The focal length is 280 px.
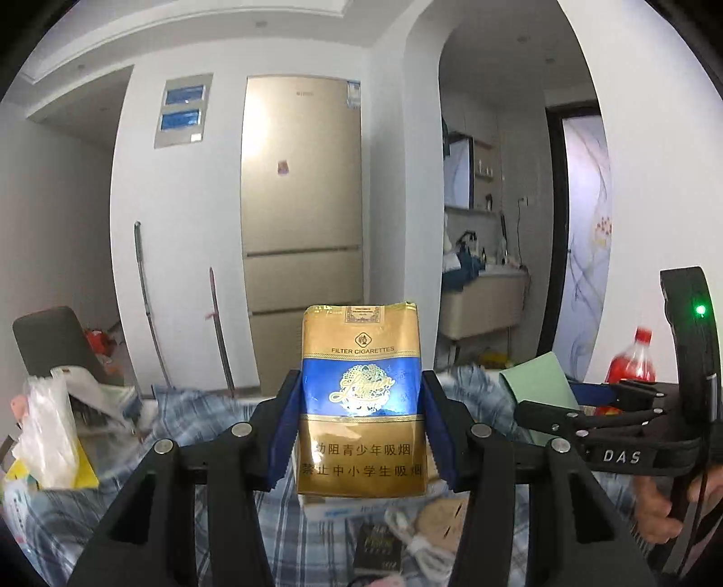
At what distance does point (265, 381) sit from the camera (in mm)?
1199

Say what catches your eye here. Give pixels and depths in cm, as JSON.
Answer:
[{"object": "gold-and-blue cigarette pack", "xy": [361, 401], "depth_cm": 11.2}, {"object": "plaid cloth", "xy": [190, 415], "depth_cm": 38.3}]

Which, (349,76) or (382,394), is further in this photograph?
(349,76)

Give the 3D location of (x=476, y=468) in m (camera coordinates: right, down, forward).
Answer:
(0.035, 0.050, 0.068)

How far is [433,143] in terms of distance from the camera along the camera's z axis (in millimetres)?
1272

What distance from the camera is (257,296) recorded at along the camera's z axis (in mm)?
1099

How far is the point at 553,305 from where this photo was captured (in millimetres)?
1732

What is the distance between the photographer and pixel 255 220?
101.7cm

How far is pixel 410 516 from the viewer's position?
10.23 inches

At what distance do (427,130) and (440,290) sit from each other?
89.2 cm

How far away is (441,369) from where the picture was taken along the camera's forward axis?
83.04 inches

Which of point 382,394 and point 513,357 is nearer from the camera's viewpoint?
point 382,394

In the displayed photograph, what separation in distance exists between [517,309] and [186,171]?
91.69 inches

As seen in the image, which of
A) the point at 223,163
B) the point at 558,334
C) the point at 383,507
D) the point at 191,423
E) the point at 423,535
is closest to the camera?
the point at 423,535

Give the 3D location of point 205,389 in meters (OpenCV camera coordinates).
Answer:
(-1.040, 0.561, 1.579)

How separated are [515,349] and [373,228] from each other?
62.61 inches

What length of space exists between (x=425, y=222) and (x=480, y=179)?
3.270 feet

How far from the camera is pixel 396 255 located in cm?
147.6
